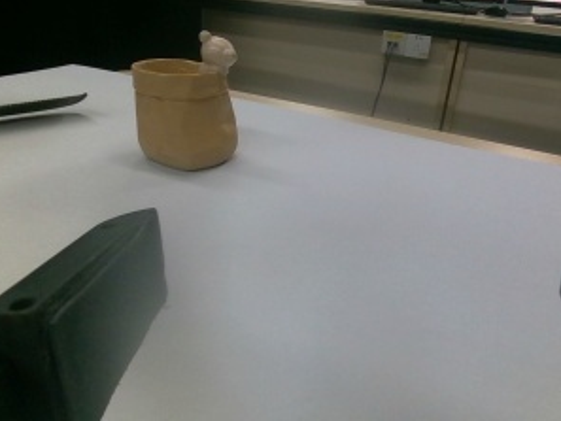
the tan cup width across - 76 millimetres
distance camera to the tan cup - 316 millimetres
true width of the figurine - 26 millimetres
